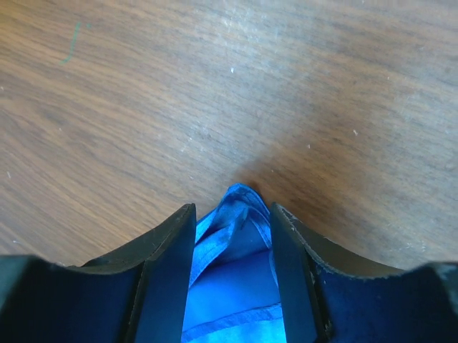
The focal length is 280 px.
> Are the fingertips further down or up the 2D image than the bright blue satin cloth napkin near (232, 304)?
up
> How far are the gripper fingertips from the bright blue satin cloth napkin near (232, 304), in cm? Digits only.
7.3
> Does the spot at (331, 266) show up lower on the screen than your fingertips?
yes
